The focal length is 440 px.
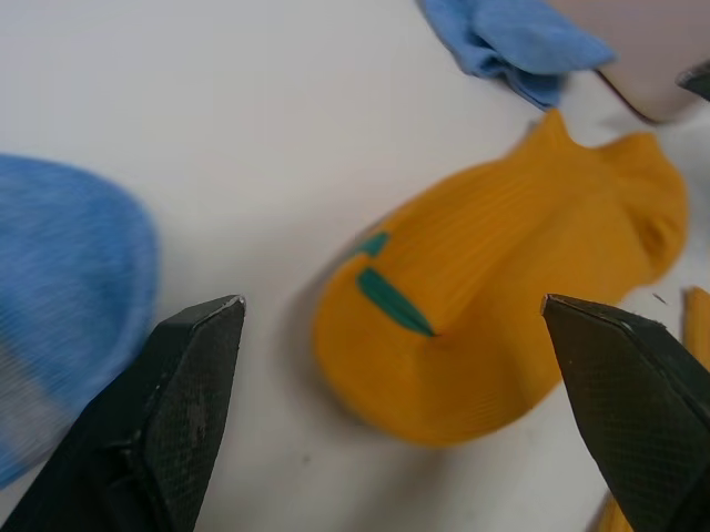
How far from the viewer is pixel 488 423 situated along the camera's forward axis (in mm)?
114

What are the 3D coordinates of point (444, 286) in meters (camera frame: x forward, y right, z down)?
(0.131, 0.027, 0.007)

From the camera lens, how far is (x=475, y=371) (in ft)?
0.39

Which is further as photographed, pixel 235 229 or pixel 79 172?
pixel 235 229

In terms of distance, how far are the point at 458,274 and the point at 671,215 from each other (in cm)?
12.8

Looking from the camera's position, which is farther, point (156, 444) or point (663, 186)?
point (663, 186)

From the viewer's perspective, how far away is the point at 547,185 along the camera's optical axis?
0.18 meters

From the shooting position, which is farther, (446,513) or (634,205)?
(634,205)

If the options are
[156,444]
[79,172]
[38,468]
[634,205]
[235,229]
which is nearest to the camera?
[156,444]

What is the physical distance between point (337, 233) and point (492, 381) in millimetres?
63

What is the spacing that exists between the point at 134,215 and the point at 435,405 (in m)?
0.09

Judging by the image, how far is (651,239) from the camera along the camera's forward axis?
19.1 cm

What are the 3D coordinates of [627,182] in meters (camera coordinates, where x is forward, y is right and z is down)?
(0.204, 0.127, -0.038)

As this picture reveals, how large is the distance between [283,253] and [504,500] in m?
0.09

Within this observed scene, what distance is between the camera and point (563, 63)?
0.23 meters

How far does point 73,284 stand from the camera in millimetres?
88

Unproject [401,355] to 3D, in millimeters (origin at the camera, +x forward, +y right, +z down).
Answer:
(114, 12, 24)

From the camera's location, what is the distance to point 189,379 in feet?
0.23

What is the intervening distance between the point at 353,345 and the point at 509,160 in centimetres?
11.5

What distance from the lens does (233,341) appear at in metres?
0.09

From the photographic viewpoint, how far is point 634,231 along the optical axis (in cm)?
18.9

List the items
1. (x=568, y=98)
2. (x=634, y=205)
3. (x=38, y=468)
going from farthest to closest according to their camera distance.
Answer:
(x=568, y=98), (x=634, y=205), (x=38, y=468)
